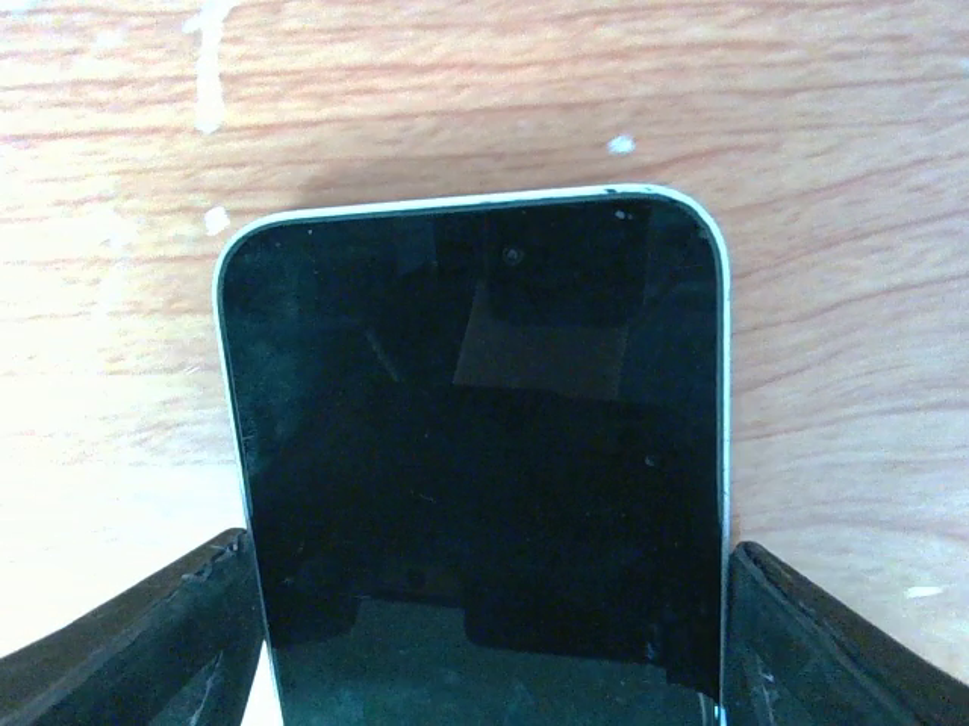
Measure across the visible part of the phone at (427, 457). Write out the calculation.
Physical size ~ 7.0 cm
Opposite edges: (241, 459), (727, 454)
Apparent size = sqrt((727 - 241)**2 + (459 - 454)**2) = 486 px
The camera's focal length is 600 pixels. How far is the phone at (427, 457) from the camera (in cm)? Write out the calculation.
Distance from the camera = focal length * physical size / apparent size = 600 * 7.0 / 486 = 8.6 cm
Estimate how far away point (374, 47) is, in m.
0.088
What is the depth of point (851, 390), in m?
0.090
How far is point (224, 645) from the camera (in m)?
0.067
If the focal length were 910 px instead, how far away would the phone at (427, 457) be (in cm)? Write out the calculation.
Distance from the camera = focal length * physical size / apparent size = 910 * 7.0 / 486 = 13.1 cm
